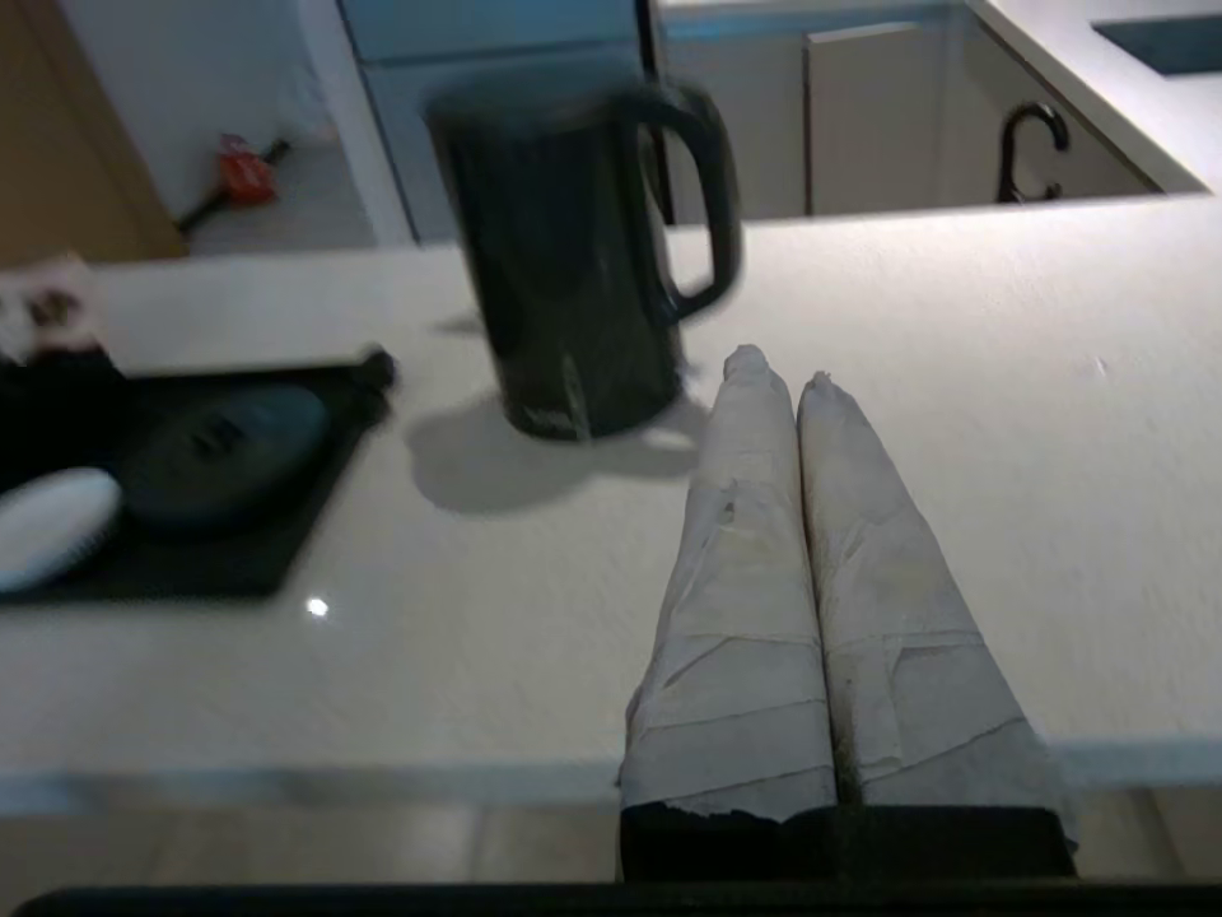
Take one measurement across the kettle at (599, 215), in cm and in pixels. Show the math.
Real size ≈ 23.2 cm
Endpoints: (559, 68), (654, 416)
Size in the image = sqrt((654 - 559)^2 + (416 - 68)^2) = 361 px
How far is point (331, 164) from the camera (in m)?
3.638
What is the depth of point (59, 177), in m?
2.446
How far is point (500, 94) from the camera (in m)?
0.483
